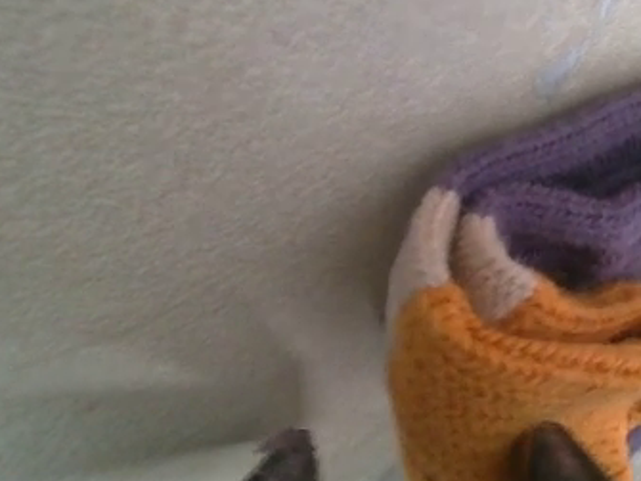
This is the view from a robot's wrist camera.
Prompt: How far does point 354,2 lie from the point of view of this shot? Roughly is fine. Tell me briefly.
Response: 7 centimetres, roughly.

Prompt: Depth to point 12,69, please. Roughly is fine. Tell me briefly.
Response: Maybe 6 centimetres.

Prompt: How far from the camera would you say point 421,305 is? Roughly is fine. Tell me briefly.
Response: Close to 8 centimetres.

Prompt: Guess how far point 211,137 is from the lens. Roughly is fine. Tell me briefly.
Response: Maybe 7 centimetres.

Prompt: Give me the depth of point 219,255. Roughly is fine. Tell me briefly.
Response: I'd say 8 centimetres.

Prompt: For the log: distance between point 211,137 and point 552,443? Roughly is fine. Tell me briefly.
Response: Somewhere around 5 centimetres.

